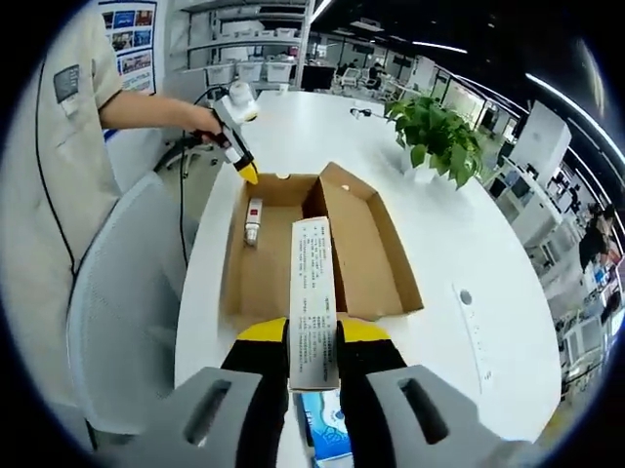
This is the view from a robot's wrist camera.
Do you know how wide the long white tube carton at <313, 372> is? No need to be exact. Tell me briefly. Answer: Best guess: 26 mm.
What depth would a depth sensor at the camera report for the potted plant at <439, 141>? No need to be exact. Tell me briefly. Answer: 479 mm.
